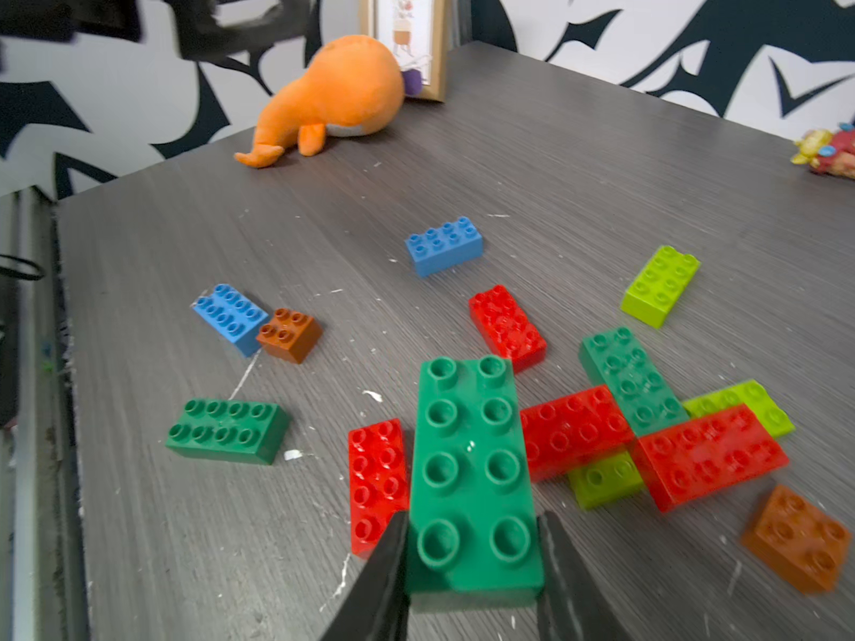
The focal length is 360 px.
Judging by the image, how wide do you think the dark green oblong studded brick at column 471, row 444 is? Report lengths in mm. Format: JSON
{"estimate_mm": 29}
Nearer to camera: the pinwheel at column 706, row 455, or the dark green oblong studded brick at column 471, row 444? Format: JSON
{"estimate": "dark green oblong studded brick"}
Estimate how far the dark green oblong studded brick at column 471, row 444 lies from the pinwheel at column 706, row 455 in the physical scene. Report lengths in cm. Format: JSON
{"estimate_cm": 14.7}
